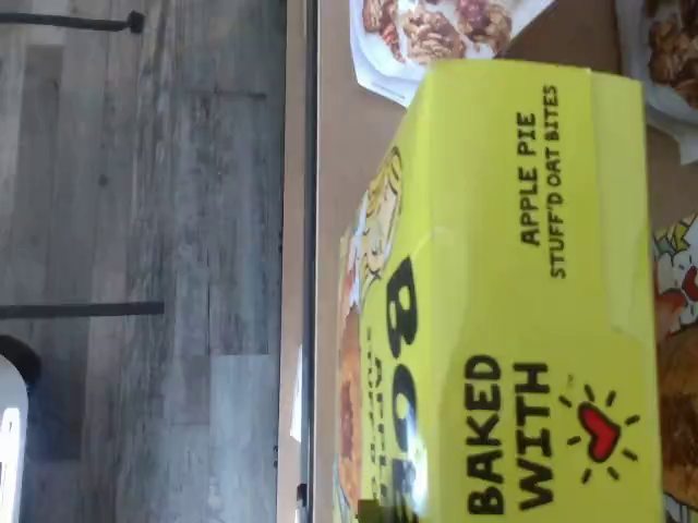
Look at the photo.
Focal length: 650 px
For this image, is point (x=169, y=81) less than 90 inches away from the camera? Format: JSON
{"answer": true}
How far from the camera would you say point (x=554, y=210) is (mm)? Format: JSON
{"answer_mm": 115}
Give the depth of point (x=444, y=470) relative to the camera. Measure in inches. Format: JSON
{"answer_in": 4.3}
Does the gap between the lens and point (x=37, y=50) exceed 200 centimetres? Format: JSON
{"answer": false}
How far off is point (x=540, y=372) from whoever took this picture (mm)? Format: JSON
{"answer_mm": 111}
